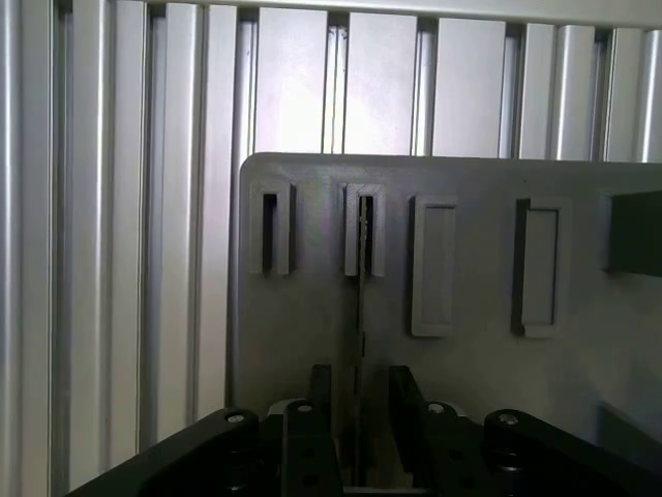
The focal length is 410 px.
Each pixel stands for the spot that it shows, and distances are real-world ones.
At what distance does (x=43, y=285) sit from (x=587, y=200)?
0.243 m

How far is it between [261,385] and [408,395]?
0.078 meters

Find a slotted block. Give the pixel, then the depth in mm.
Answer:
(380, 243), 152 mm

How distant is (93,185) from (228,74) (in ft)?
0.254

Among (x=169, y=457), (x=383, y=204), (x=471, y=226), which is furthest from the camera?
(x=471, y=226)

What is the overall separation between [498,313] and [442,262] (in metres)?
0.036

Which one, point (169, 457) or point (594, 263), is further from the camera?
point (594, 263)

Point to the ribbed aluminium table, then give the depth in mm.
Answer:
(104, 260), 181 mm

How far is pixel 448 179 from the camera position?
17.4cm

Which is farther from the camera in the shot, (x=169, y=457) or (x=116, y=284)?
(x=116, y=284)

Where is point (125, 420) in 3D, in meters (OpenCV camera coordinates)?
(-0.093, 0.076, 0.184)

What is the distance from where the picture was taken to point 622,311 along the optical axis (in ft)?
0.587

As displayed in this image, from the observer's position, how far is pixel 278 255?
0.153 m

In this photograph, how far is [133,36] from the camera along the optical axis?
0.580ft

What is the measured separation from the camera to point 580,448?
87mm

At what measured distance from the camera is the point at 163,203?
0.180 m

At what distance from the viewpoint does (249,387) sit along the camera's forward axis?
0.178 meters

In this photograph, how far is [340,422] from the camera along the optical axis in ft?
0.576

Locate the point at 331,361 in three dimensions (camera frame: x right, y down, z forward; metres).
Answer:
(0.001, 0.047, 0.178)
